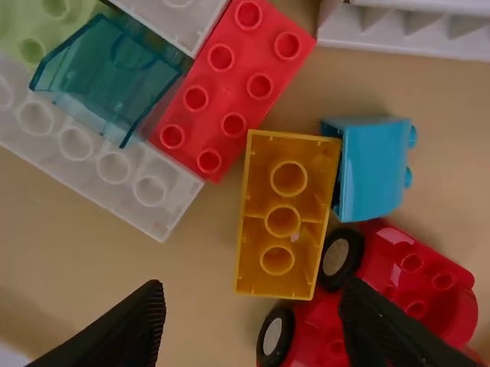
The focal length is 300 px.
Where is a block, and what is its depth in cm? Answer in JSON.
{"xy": [289, 172], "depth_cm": 10.8}
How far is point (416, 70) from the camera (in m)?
0.119
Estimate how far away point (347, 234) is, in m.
0.125
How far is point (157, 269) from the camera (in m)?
0.146
